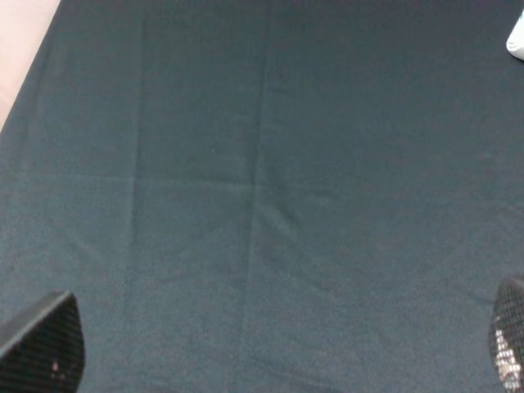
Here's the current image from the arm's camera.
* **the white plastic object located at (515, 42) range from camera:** 0.500 meters
